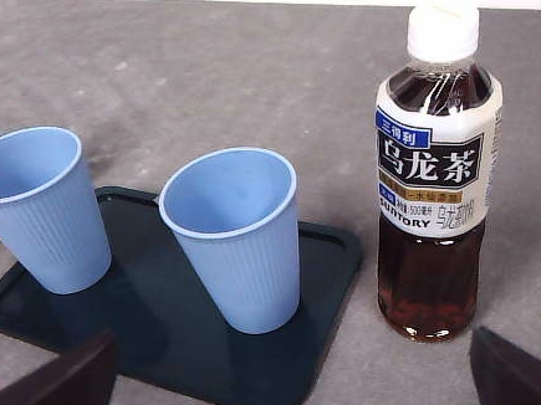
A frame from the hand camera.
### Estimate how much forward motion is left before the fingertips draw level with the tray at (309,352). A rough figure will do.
20 cm

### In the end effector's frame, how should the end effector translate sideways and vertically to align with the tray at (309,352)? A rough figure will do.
1 cm to the right / 15 cm down

